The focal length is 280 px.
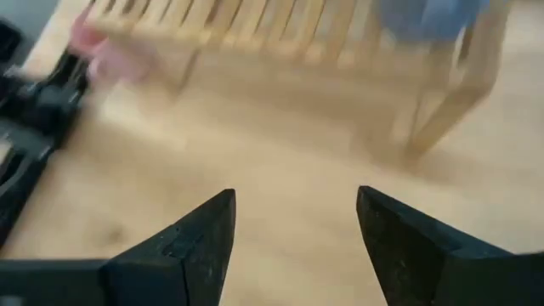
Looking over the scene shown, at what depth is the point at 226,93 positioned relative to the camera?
1.418 ft

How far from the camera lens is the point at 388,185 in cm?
33.6

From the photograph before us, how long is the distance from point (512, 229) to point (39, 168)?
688 millimetres

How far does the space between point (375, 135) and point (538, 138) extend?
0.580ft

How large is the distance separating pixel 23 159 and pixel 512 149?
728 mm

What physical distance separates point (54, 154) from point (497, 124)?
67.8cm

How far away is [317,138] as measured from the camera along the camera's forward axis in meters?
0.376

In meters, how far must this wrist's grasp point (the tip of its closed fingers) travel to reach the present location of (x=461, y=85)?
0.165

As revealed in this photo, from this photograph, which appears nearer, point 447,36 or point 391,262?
point 391,262

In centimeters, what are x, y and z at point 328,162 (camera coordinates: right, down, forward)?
(7.6, 1.4, 36.3)

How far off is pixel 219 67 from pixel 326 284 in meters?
0.357

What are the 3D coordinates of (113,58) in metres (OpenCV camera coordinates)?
(-0.238, -0.142, 0.406)

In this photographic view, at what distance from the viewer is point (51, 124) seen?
1.524ft

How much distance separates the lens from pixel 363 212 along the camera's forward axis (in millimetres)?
99

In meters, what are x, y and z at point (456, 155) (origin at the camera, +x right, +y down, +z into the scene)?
(0.224, 0.004, 0.326)

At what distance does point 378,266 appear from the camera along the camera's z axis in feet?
0.291

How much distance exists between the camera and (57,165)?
473 mm

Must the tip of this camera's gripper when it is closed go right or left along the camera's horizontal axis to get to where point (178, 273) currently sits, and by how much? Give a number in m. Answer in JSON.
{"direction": "left", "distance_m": 0.029}

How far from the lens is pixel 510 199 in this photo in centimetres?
30.1

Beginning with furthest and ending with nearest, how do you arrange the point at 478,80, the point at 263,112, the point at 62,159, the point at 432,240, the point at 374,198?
the point at 62,159 → the point at 263,112 → the point at 478,80 → the point at 374,198 → the point at 432,240

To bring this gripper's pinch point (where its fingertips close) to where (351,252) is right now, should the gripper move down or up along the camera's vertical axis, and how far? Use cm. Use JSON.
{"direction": "down", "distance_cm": 10.1}

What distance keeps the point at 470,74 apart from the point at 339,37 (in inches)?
3.71

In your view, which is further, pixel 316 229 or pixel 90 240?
pixel 90 240

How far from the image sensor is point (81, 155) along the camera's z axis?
467 mm

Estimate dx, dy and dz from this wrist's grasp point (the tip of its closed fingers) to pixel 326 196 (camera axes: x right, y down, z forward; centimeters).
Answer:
(6.1, 3.9, 24.2)

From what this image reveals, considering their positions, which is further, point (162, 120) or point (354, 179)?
point (162, 120)

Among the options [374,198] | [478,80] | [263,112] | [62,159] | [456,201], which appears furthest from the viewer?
[62,159]
